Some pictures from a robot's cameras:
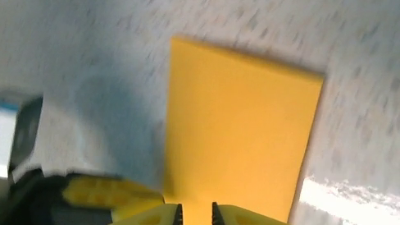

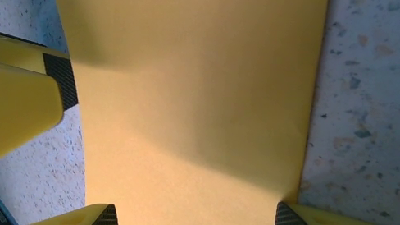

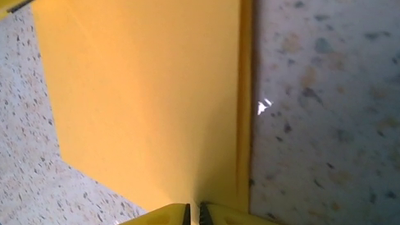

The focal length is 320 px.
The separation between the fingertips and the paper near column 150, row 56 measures 0.049 meters.
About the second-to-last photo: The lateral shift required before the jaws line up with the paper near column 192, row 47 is 0.002 meters left.
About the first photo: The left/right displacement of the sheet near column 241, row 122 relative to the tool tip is 0.023 meters right.
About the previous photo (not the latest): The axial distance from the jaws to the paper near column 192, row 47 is 0.024 meters.
